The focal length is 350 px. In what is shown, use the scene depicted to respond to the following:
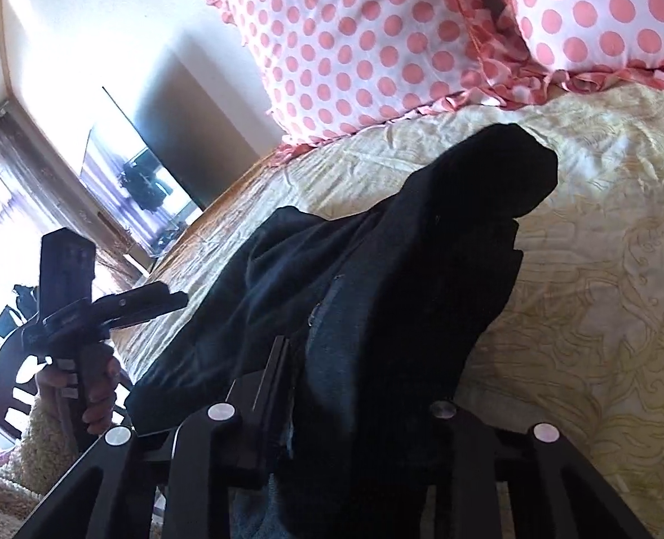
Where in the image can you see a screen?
(135,162)

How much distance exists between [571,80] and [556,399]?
12.94 inches

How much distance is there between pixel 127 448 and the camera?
0.203 ft

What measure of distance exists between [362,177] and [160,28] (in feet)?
2.430

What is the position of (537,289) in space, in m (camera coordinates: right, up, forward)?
(0.111, -0.011, 0.165)

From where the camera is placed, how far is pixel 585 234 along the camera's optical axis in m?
0.165

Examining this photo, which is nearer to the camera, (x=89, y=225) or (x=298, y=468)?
(x=298, y=468)

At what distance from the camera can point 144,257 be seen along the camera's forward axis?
2825 millimetres

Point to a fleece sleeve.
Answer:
[43,453]

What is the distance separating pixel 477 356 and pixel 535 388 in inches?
1.45

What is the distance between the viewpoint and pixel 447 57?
358mm

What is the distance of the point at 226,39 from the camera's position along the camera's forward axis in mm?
669

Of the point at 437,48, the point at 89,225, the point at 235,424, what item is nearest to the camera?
the point at 235,424

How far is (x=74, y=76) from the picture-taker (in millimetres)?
804

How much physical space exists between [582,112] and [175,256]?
0.717 meters

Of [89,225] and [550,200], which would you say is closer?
[550,200]

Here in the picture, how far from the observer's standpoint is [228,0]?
0.531 metres

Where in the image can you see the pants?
[417,258]

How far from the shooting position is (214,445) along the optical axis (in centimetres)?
6.6

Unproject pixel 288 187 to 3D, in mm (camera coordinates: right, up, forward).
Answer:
(-67, 127, 527)
